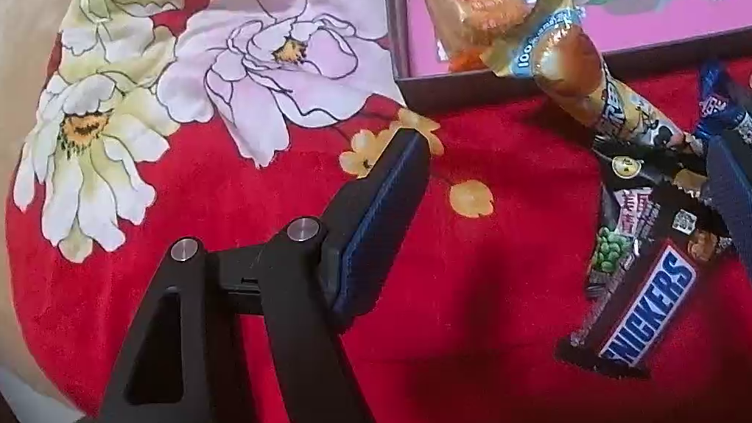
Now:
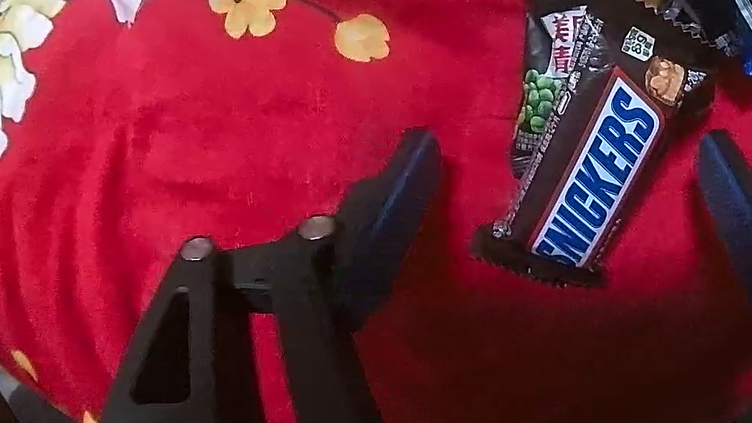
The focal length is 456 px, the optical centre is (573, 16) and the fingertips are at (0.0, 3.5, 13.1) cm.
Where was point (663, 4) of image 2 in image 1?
[706, 185]
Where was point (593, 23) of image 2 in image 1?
[652, 207]
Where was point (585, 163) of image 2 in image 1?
[641, 301]
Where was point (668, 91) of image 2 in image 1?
[704, 254]
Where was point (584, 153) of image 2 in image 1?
[641, 294]
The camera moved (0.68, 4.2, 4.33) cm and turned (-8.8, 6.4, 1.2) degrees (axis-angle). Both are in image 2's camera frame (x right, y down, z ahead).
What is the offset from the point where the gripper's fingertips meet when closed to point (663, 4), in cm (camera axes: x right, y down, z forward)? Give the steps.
In image 1: (706, 185)
Lens distortion: too large to triangulate
Estimated depth ≈ 13.5 cm
Right of the camera = (x - centre x) × depth / focal length = (663 - 573) × 13.5 / 456 = 2.7 cm
Down from the camera = (y - centre y) × depth / focal length = (4 - 16) × 13.5 / 456 = -0.4 cm
Offset = (right, down, depth) - fingertips = (2.7, -0.4, 13.5) - (0.0, 3.5, 13.1) = (2.7, -3.9, 0.4) cm
If I closed now, would that point be between the fingertips? no
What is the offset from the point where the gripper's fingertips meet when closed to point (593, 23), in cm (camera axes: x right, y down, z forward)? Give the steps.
In image 1: (652, 207)
Lens distortion: too large to triangulate
Estimated depth ≈ 11.9 cm
Right of the camera = (x - centre x) × depth / focal length = (593 - 573) × 11.9 / 456 = 0.5 cm
Down from the camera = (y - centre y) × depth / focal length = (23 - 16) × 11.9 / 456 = 0.2 cm
Offset = (right, down, depth) - fingertips = (0.5, 0.2, 11.9) - (0.0, 3.5, 13.1) = (0.5, -3.3, -1.2) cm
If I closed now, would that point be between the fingertips? no
